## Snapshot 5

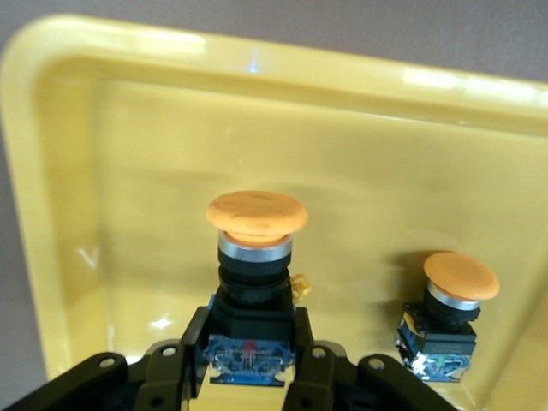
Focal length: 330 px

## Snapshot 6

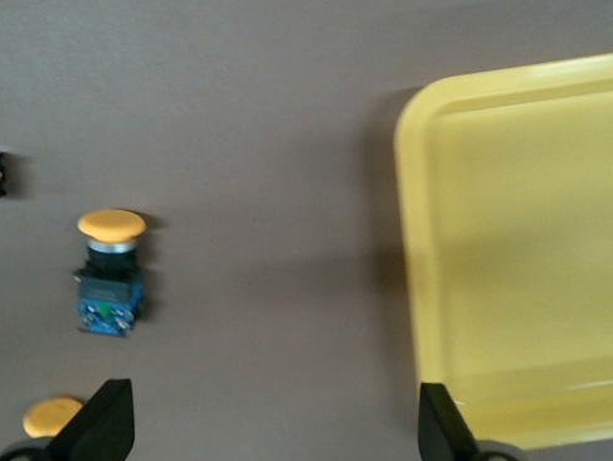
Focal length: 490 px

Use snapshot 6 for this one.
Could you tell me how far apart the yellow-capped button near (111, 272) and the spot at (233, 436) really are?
16.3 cm.

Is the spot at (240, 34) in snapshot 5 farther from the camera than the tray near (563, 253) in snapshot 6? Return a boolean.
False

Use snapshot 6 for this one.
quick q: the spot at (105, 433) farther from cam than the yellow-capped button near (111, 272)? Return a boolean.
False

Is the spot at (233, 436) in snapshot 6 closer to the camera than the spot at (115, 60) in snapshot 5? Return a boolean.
False

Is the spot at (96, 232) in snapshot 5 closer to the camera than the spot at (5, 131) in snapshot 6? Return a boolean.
True

